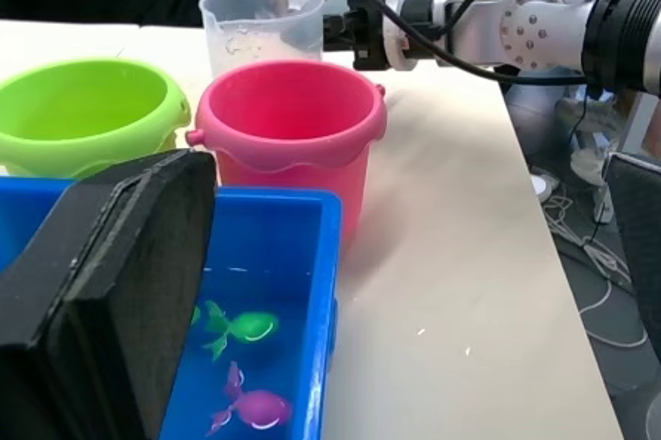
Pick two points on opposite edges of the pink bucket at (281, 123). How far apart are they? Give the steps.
Physical size ~ 11.0 cm
Endpoints: (208, 88), (366, 165)
Apparent size = sqrt((366 - 208)**2 + (165 - 88)**2) = 176 px
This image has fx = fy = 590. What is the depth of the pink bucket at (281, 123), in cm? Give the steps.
Depth = focal length * physical size / apparent size = 590 * 11.0 / 176 = 36.9 cm
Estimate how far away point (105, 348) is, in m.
0.06
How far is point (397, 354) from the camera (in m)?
0.33
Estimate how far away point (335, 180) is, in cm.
33.8
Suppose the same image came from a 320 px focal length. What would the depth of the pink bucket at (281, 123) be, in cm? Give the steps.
Depth = focal length * physical size / apparent size = 320 * 11.0 / 176 = 20.0 cm
